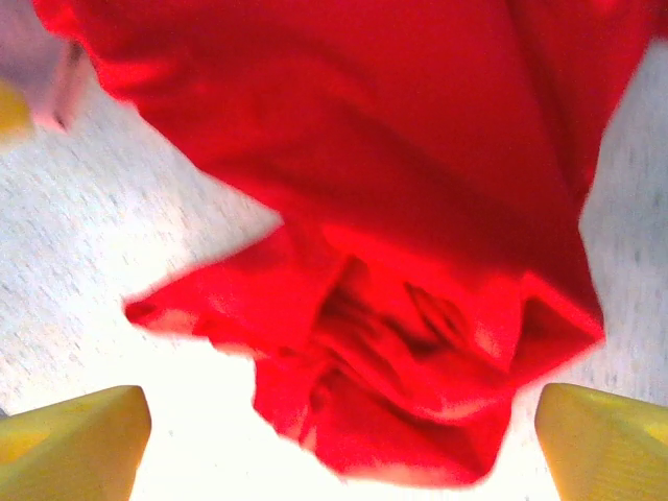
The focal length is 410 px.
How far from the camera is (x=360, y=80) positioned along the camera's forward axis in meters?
0.250

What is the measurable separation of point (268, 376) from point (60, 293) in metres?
0.196

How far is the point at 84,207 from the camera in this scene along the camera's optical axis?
31.3cm

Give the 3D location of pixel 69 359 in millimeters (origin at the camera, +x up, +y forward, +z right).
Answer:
(-80, 308, -203)

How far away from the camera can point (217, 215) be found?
28.1 centimetres

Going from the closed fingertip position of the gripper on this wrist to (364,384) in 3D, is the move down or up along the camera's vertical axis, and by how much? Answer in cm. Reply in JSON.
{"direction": "down", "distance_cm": 3.3}

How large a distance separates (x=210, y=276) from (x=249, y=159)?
0.084 m

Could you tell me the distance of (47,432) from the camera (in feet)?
0.229

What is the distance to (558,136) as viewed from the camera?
8.54 inches

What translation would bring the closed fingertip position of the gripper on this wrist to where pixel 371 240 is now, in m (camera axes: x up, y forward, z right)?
(0.041, 0.102, 0.015)

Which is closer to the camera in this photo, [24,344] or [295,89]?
[295,89]

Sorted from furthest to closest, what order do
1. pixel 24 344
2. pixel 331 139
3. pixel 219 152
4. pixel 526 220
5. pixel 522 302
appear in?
pixel 24 344, pixel 219 152, pixel 331 139, pixel 526 220, pixel 522 302

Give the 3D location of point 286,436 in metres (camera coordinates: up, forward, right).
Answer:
(-0.097, 0.217, -0.026)

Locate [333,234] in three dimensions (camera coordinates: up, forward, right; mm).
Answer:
(10, 201, -1)

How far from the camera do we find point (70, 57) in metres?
0.307

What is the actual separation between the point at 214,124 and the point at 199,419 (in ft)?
0.654

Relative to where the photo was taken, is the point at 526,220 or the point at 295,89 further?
the point at 295,89

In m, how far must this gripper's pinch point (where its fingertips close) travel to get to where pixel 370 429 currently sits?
0.129

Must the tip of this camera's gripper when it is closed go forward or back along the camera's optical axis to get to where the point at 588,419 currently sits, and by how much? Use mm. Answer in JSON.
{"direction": "back", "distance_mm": 18}

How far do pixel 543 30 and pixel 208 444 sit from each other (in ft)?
1.061

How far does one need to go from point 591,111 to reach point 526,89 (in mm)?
35

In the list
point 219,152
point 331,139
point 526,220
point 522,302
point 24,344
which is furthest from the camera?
point 24,344

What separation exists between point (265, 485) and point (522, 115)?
27.2 cm

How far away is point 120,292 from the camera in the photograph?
29.9 cm

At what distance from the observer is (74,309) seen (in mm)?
310

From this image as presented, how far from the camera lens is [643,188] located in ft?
0.704
